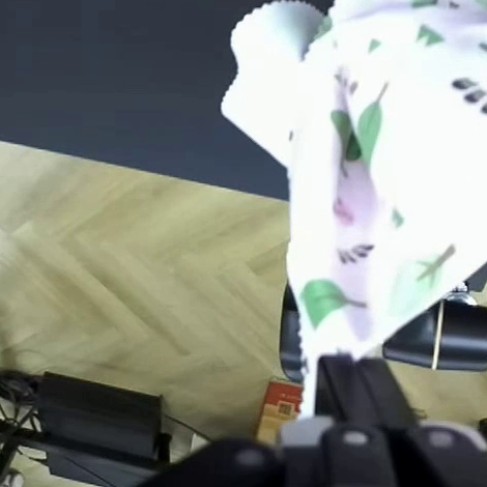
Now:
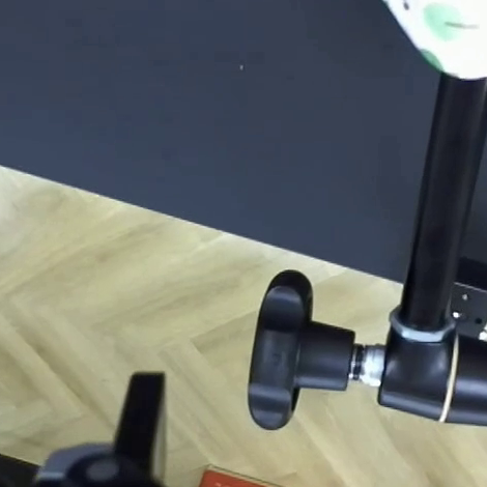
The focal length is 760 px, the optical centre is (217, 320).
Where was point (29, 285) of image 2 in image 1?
[90, 223]
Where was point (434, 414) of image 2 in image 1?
[427, 364]
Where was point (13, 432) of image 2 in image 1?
[90, 358]
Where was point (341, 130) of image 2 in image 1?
hidden
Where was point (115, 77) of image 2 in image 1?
[154, 74]
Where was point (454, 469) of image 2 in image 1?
out of view
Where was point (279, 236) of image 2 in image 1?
hidden
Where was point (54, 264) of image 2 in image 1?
[111, 202]
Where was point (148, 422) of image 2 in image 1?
on the gripper
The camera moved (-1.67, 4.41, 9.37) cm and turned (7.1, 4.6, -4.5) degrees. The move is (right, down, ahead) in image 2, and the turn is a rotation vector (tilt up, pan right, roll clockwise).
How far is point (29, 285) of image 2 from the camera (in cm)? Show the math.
Same point in image 1: (90, 223)
Lens distortion: small
Corrected for the turn = (90, 223) rotated by (-7.1, -4.6, 4.5) degrees = (32, 305)
Parallax in y = 305 − 285 = 20 px
Pixels from centre = 305 − 320 = -15 px
Depth = (focal length × move down − pixels from centre × move ahead) / parallax = (760 × 4.41 − (-15) × 9.37) / 20 = (3351.6 − (-140.55)) / 20 = 3492.15 / 20 = 174.6 cm
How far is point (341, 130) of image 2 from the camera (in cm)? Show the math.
Same point in image 1: hidden, so can't triangulate
Depth by eye ≈ 51.6 cm
